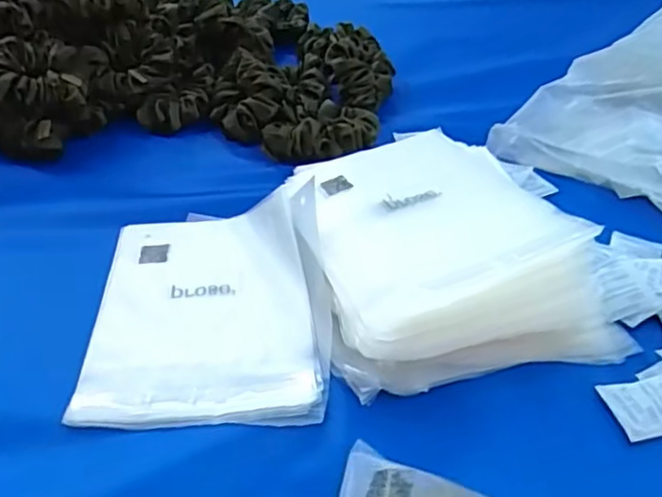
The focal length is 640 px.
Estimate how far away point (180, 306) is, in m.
0.402
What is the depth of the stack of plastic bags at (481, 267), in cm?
44.1
